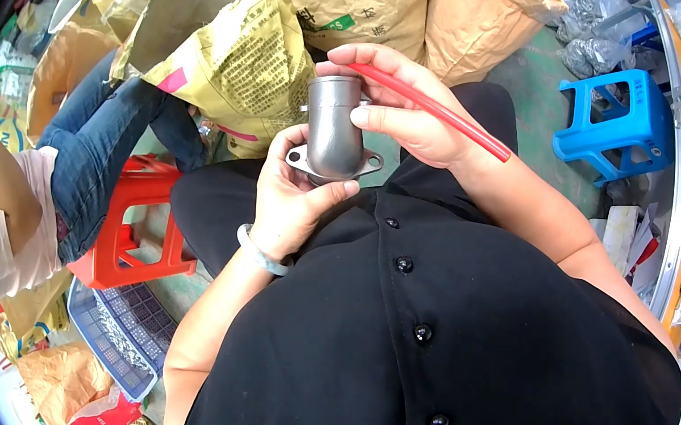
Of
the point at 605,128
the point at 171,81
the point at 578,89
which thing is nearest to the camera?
the point at 171,81

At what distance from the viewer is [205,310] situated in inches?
9.41

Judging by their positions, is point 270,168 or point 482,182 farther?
point 270,168

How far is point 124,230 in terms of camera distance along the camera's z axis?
863 millimetres

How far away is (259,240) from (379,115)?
0.485 feet

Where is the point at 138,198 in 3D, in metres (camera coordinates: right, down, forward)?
(-0.535, -0.040, 0.577)

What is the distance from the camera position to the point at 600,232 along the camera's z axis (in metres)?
0.757

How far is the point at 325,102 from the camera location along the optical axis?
0.206m

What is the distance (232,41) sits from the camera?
0.379 metres

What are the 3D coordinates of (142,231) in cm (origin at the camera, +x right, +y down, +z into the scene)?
(-82.2, 6.9, 91.4)

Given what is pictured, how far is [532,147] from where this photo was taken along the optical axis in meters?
0.850

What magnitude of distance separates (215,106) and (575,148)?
1.170m

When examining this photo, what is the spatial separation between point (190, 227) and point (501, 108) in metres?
0.568

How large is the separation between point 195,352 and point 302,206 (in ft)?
0.613

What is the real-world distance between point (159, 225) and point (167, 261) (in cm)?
25.9

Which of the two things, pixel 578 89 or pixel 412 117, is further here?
pixel 578 89

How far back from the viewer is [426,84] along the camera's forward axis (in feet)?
0.578

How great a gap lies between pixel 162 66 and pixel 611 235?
51.96 inches

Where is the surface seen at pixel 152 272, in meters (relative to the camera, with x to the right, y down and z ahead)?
(-0.596, 0.181, 0.697)

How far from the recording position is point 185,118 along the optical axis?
0.586 metres

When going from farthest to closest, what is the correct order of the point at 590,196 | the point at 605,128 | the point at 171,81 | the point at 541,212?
the point at 590,196
the point at 605,128
the point at 171,81
the point at 541,212

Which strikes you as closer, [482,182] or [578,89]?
[482,182]

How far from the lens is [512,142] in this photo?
39.5cm
